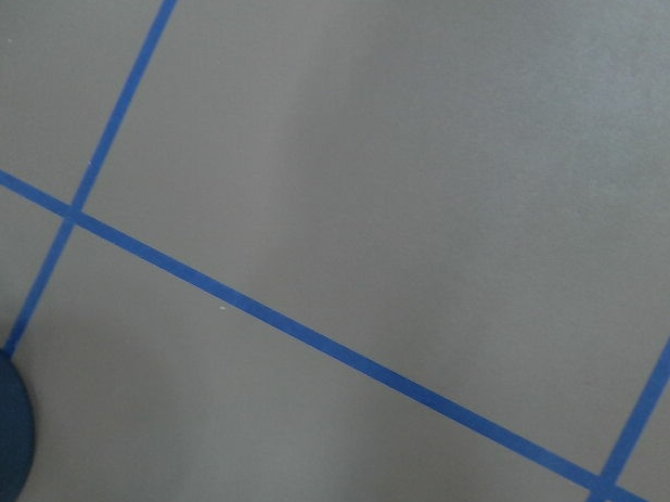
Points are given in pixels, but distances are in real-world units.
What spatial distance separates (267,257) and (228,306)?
0.043m

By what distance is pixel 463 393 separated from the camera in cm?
31.2

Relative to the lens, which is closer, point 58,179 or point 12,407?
point 12,407

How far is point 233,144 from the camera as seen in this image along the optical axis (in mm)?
345

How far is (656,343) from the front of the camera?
29.4 cm

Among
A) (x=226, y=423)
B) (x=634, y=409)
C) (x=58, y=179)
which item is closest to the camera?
(x=634, y=409)

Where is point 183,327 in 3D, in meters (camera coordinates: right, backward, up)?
(-0.104, -0.345, -0.053)

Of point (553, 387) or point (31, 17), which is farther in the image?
point (31, 17)

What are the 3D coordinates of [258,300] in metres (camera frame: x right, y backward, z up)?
(-0.051, -0.337, -0.033)

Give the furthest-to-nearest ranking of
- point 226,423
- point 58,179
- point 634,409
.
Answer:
point 58,179
point 226,423
point 634,409

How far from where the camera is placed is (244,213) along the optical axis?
34.1 cm

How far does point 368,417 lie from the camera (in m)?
0.321

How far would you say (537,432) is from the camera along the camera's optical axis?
30.3 cm

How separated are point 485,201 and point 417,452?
0.164 meters

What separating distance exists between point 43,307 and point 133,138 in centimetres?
13.9

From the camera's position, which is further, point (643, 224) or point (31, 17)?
point (31, 17)

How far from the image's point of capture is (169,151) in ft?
1.156

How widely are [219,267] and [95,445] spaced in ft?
0.502

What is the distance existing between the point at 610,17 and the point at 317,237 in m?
0.230

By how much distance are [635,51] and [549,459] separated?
254 millimetres

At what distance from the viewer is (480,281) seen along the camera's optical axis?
1.027ft

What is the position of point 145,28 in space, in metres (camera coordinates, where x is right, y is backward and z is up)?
(-0.136, -0.360, 0.160)

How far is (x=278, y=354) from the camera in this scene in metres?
0.333
